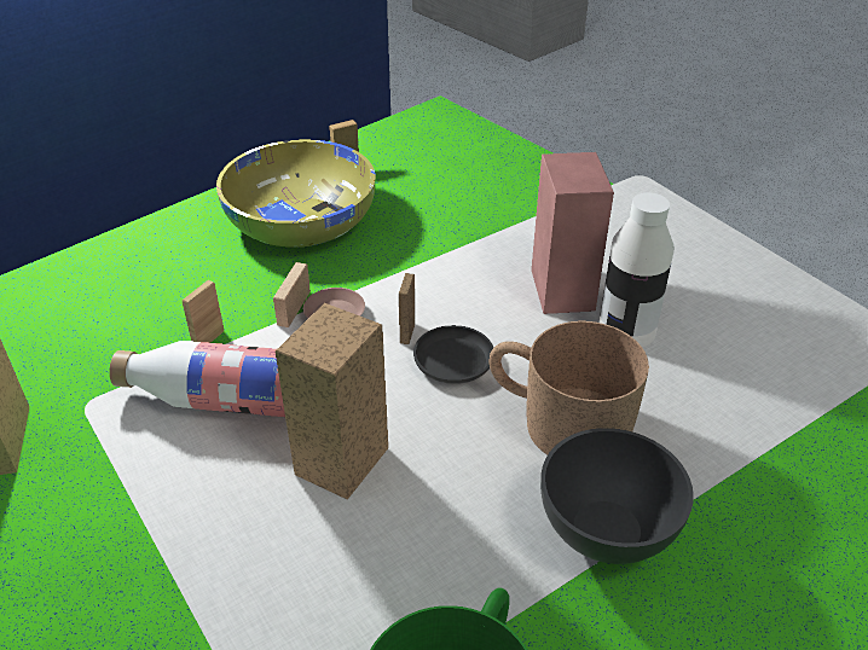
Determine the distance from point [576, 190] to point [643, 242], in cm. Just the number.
7.3
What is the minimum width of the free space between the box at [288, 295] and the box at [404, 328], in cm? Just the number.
10.2
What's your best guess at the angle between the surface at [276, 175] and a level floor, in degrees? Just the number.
52
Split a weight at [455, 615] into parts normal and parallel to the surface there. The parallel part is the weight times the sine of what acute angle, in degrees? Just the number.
89
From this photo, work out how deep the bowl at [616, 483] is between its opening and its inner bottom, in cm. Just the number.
5.0
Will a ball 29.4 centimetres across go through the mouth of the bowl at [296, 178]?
no
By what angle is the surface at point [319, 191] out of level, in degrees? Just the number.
34
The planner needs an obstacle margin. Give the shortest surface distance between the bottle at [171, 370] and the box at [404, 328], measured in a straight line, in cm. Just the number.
7.8
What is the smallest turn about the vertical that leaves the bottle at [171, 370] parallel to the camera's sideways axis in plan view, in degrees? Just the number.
7
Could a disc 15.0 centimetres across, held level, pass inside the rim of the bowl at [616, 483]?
no
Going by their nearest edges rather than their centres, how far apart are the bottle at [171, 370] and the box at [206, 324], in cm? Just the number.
2.9
